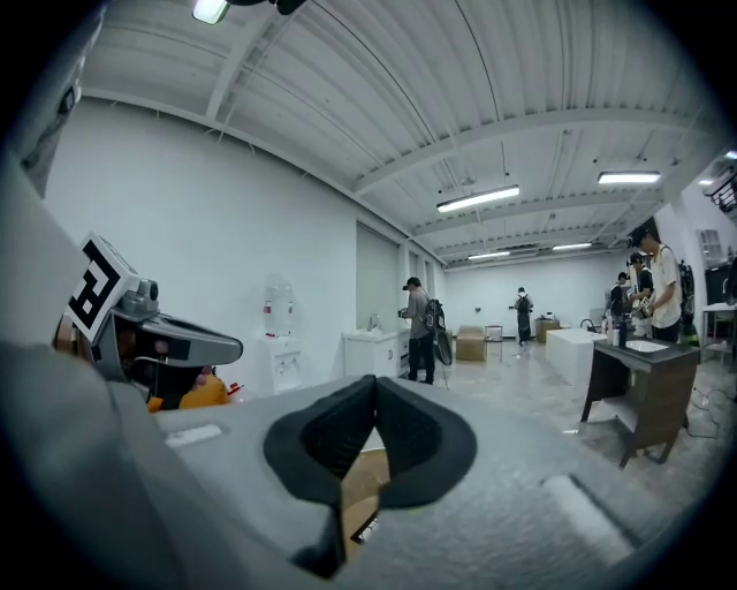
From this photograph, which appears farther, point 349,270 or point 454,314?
point 454,314

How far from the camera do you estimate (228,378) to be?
1.138m

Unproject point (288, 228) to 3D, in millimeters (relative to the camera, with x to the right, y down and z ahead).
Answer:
(-890, -658, 1709)

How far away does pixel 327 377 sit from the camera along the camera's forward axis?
1952 mm

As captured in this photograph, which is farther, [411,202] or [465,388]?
[411,202]

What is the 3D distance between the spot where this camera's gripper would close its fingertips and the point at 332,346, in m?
2.107

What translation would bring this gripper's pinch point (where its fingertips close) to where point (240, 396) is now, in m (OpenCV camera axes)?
(-0.998, 0.763, 0.917)

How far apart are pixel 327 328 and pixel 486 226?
4061mm

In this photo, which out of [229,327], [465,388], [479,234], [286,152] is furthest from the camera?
[479,234]

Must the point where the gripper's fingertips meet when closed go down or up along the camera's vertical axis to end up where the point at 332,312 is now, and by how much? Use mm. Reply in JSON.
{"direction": "down", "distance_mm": 225}

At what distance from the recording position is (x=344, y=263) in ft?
7.689

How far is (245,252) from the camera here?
1361 millimetres

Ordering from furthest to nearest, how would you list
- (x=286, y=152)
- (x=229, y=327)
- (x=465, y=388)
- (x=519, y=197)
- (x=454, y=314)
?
(x=454, y=314), (x=519, y=197), (x=465, y=388), (x=286, y=152), (x=229, y=327)

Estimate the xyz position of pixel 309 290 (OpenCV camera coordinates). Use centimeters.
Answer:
(-69.6, 0.8, 187.9)

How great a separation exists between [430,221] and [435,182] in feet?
4.052

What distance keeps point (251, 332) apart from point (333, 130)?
2.186m

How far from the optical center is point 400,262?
12.640 ft

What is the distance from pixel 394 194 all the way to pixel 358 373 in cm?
271.3

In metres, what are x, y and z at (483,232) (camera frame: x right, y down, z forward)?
(2.747, -1.433, 3.772)

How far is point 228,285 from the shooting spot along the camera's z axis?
1237mm

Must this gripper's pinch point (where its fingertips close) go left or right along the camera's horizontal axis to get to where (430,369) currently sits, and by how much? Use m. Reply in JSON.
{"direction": "right", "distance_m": 0.825}

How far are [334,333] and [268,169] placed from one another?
80.53 inches

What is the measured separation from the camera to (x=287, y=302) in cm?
144.3

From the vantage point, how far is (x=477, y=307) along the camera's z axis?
192.69 inches

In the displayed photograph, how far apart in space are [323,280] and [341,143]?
163.3 centimetres

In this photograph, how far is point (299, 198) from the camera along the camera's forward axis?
1825 mm
